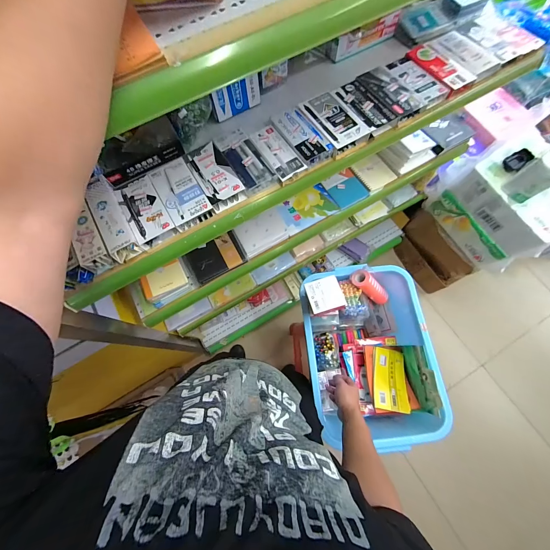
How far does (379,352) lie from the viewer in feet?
2.783

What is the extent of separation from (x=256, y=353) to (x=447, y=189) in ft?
3.903

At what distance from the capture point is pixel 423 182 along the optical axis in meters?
1.120

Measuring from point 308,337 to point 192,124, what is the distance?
0.610m

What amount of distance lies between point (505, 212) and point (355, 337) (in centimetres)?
66.8

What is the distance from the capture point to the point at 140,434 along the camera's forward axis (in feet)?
0.808

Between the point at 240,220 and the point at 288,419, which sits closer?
the point at 288,419

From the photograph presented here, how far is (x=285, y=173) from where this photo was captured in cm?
52.2

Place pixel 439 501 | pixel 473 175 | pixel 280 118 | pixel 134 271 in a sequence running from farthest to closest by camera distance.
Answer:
1. pixel 439 501
2. pixel 473 175
3. pixel 280 118
4. pixel 134 271

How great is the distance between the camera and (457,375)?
1450 mm

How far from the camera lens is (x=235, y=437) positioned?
27.0cm

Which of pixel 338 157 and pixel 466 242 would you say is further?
pixel 466 242

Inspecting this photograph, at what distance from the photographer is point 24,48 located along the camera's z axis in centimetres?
14.7

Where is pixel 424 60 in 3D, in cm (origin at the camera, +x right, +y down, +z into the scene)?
(34.1, -48.9, 59.6)

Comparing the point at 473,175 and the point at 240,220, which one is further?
the point at 473,175

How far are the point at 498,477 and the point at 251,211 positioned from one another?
1.684 meters

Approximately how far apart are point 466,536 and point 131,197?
1846 mm

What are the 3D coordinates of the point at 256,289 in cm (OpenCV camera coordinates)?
(-7.6, 5.6, 105.4)

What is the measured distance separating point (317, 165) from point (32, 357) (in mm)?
523

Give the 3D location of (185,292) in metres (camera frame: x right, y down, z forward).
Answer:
(-0.252, 0.047, 0.739)

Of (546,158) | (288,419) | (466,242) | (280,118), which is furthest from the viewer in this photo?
(466,242)

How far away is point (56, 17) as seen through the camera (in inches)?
6.14

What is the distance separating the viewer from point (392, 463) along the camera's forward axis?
4.411 feet
